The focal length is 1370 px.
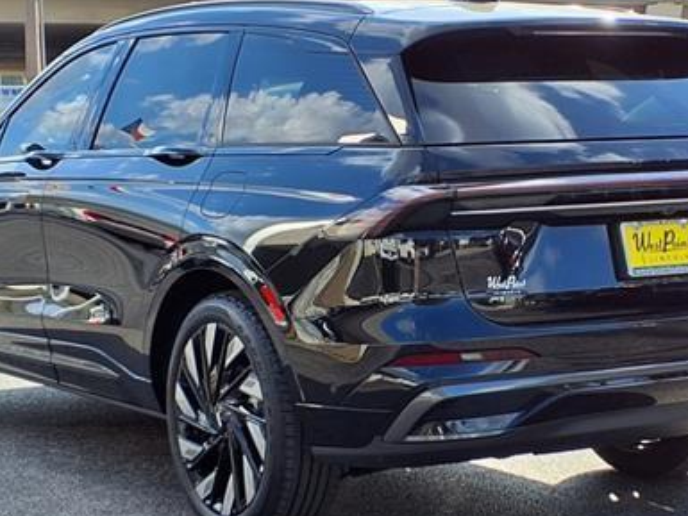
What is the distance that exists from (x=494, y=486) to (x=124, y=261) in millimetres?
1568

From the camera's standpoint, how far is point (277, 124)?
4.38 metres

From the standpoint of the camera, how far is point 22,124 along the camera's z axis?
236 inches

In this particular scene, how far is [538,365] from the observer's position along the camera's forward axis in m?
3.78

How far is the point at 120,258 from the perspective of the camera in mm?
4911

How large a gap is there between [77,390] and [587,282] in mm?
2339

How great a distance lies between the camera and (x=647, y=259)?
3.94 m

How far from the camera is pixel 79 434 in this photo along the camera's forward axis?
20.1 feet

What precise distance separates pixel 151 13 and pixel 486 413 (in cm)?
252

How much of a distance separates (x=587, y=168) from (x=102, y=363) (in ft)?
6.87

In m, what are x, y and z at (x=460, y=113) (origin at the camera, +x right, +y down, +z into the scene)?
(0.33, -0.41, 3.93)

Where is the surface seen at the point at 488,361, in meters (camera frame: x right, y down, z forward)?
(0.39, 0.28, 3.73)

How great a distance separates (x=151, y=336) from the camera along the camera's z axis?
4760 millimetres

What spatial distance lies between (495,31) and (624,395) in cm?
115

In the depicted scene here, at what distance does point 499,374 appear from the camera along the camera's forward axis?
373cm

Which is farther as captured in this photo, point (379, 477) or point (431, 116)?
point (379, 477)

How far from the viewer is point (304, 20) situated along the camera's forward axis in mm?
4490

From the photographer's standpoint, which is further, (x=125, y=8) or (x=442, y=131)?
(x=125, y=8)

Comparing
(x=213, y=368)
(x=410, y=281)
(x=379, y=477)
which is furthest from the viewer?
(x=379, y=477)

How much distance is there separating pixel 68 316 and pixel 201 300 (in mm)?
893

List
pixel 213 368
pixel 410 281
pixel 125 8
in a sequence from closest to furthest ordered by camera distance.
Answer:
pixel 410 281 < pixel 213 368 < pixel 125 8

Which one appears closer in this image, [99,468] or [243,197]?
[243,197]

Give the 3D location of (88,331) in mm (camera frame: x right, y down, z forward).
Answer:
(-958, 275, 5158)
